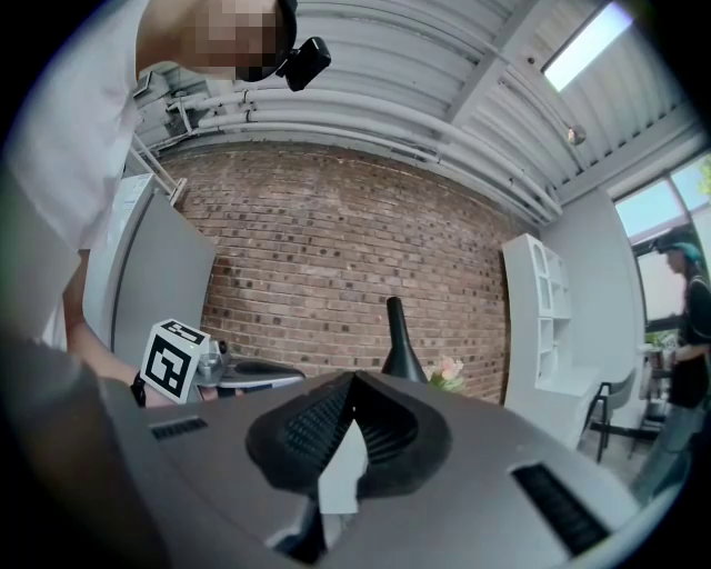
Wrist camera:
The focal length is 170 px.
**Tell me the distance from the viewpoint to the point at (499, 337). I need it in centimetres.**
About 109.3 centimetres.

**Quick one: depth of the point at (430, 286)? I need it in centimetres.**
Depth: 104.1 centimetres.

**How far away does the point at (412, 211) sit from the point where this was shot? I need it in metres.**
Around 1.139 metres.

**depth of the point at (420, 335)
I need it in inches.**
Approximately 37.9 inches.

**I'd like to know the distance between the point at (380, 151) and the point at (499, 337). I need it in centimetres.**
Looks like 184.5 centimetres.

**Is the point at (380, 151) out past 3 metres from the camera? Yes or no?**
No.

